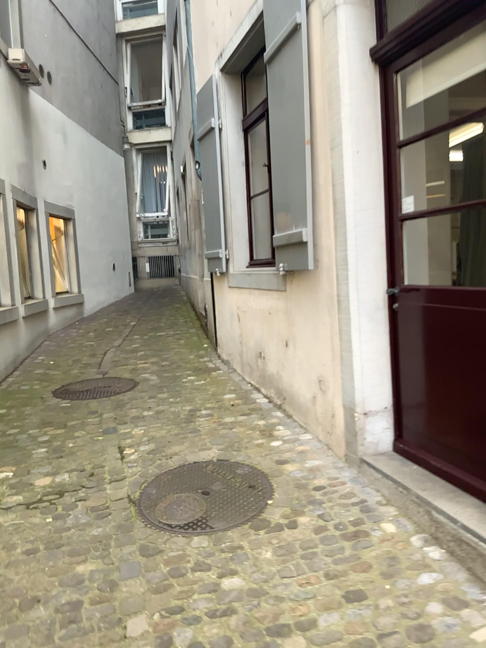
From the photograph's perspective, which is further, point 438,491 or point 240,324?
point 240,324

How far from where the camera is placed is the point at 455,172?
10.3 ft

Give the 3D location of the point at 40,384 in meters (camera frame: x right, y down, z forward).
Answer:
(-1.81, 0.61, 4.86)

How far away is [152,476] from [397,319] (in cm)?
160

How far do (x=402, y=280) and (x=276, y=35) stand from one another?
1738 mm

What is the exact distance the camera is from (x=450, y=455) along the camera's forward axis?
253 cm

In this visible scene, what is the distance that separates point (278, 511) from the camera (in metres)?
2.61

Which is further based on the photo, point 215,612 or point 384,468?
point 384,468

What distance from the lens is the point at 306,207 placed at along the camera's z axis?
3078 mm

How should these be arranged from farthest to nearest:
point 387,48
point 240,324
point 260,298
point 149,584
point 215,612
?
point 240,324
point 260,298
point 387,48
point 149,584
point 215,612

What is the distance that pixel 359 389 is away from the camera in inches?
114

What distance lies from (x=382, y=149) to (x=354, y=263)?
59cm

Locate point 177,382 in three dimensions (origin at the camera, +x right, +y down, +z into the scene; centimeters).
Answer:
(-57, 58, 477)

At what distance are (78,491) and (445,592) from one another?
1.87 m

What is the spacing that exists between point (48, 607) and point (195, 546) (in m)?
0.62

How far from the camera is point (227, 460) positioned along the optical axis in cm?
318

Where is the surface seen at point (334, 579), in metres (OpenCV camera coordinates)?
(0.36, 1.03, 2.12)

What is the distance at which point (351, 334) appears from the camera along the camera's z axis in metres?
2.87

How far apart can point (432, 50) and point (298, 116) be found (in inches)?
32.5

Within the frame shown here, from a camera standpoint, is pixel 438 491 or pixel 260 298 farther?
pixel 260 298

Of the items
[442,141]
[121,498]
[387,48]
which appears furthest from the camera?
[442,141]

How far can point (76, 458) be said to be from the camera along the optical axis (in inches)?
130

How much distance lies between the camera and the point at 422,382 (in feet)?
8.85
